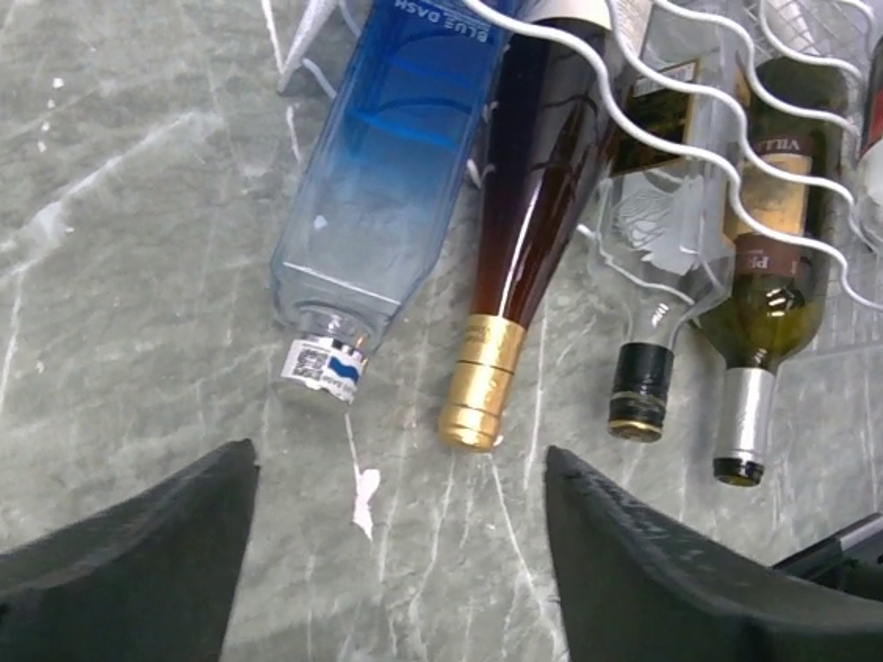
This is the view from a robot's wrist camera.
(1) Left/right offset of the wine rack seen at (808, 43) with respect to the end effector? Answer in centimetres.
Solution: Right: 22.7 centimetres.
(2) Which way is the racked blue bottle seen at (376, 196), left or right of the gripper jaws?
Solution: Left.
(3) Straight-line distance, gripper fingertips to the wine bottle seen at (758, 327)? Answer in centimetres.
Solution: About 33.9 centimetres.
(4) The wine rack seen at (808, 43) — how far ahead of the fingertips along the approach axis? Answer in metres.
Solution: About 0.324 metres.
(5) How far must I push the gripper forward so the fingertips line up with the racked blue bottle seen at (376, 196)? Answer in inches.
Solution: About 5.7 inches.
